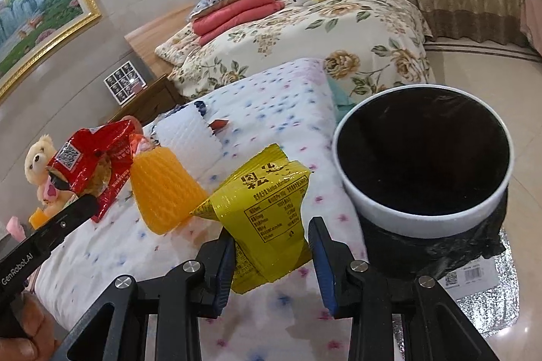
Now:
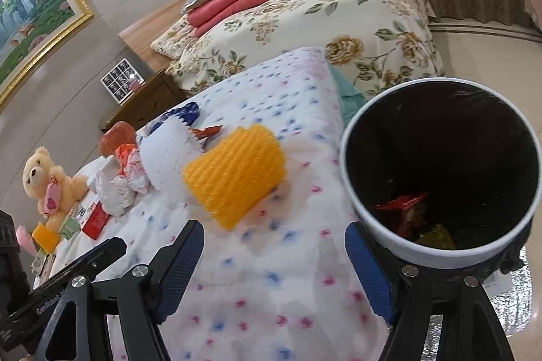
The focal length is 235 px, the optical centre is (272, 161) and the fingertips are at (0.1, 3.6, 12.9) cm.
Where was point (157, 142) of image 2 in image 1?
[169, 127]
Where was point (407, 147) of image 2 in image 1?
[393, 146]
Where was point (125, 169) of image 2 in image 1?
[135, 155]
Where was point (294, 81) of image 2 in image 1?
[294, 85]
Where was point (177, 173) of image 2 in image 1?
[188, 155]
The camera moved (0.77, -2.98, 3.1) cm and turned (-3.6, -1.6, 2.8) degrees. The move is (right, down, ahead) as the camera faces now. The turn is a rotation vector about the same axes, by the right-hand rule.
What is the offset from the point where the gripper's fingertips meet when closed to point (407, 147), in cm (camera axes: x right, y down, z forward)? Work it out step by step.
In image 1: (393, 146)
Lens distortion: noticeable, but triangulation still works here
Corrected for the turn = (393, 146) rotated by (3.6, 1.6, -2.8) degrees = (401, 125)
Disparity in y = 125 − 147 = -22 px
Pixels from centre = 125 − 161 = -36 px
Depth = (focal length × move down − pixels from centre × move ahead) / disparity = (235 × (-2.98) − (-36) × 3.1) / (-22) = (-700.3 − (-111.6)) / (-22) = -588.7 / (-22) = 26.8 cm
Right of the camera ≈ 17.4 cm
Down from the camera ≈ -1.9 cm
Offset = (right, down, depth) − fingertips = (17.4, -1.9, 26.8) − (0.1, 3.6, 12.9) = (17.3, -5.5, 13.9) cm
Between the fingers? no
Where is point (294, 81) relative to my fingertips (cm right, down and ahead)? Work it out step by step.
In image 1: (294, 85)
Lens distortion: small
Corrected for the turn = (294, 85) rotated by (3.6, 1.6, -2.8) degrees = (297, 67)
Disparity in y = 67 − 81 = -14 px
Pixels from centre = 67 − 161 = -94 px
Depth = (focal length × move down − pixels from centre × move ahead) / disparity = (235 × (-2.98) − (-94) × 3.1) / (-14) = (-700.3 − (-291.4)) / (-14) = -408.9 / (-14) = 29.2 cm
Right of the camera ≈ 2.8 cm
Down from the camera ≈ -10.5 cm
Offset = (right, down, depth) − fingertips = (2.8, -10.5, 29.2) − (0.1, 3.6, 12.9) = (2.7, -14.1, 16.3) cm
Between the fingers? no
